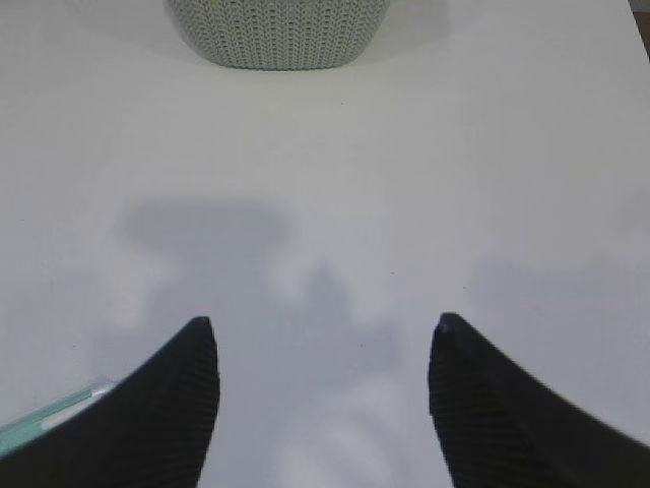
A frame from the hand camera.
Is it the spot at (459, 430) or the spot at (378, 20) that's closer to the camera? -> the spot at (459, 430)
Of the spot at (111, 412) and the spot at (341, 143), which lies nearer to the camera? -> the spot at (111, 412)
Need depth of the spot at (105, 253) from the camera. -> approximately 28.9 cm
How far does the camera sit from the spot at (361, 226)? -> approximately 30.6 cm
